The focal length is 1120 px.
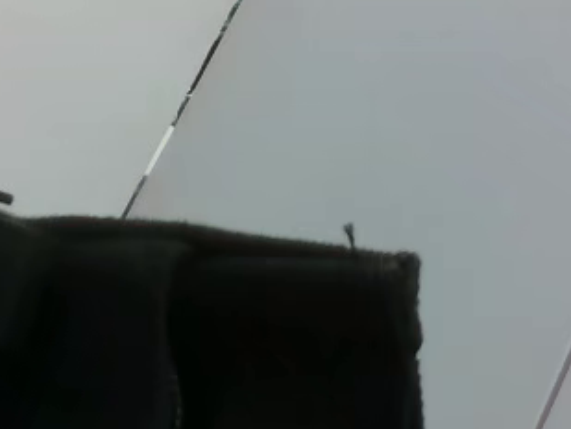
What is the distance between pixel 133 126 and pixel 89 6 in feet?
0.307

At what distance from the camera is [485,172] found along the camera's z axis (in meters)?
0.660

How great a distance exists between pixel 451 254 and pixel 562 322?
86 millimetres

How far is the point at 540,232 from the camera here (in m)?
0.618

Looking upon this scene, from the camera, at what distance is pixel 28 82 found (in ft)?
2.579

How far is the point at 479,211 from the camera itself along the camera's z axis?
65.0cm

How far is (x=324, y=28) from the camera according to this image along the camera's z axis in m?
0.809

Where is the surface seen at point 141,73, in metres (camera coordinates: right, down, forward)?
(-0.108, -0.106, 0.844)

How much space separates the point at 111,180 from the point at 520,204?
0.334 m

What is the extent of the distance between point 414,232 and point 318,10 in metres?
0.224

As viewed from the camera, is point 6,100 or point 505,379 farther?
point 6,100

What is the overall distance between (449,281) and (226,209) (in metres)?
0.206

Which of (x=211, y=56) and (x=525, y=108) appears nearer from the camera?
(x=525, y=108)

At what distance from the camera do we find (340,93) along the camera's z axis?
0.767 m

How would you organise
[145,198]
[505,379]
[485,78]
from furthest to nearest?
[145,198] → [485,78] → [505,379]

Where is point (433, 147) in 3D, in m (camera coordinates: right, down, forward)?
(0.090, -0.041, 0.694)

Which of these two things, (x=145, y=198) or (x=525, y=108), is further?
(x=145, y=198)

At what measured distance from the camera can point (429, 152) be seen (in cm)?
69.4

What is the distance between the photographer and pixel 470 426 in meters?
0.589

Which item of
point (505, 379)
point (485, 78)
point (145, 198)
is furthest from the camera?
point (145, 198)

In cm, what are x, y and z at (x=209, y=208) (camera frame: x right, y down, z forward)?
(-5.4, -0.5, 80.2)

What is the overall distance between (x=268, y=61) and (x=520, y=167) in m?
0.251

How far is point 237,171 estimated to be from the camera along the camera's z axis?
80.1 cm
